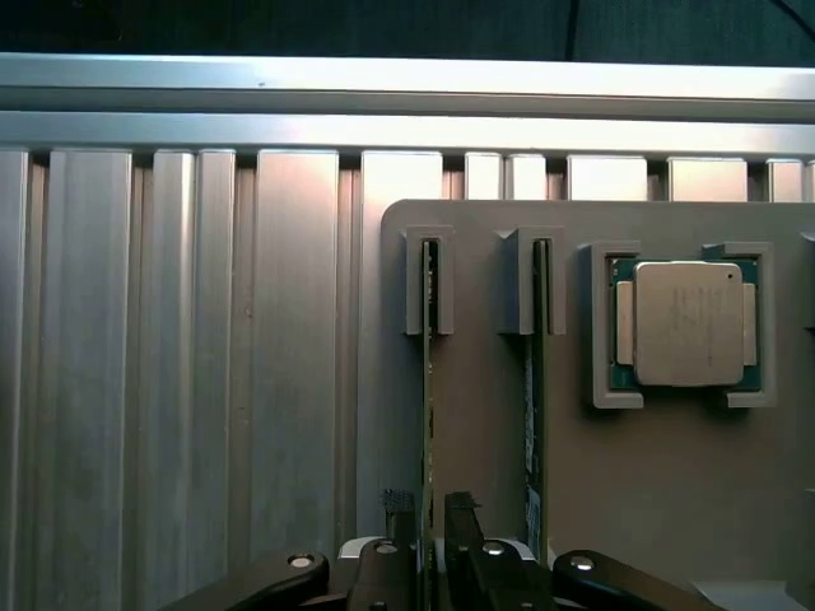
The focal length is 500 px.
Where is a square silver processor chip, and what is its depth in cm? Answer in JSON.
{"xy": [689, 302], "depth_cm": 17.1}
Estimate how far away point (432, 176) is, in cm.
19.3
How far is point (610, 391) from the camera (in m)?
0.173
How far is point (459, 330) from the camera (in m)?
0.184
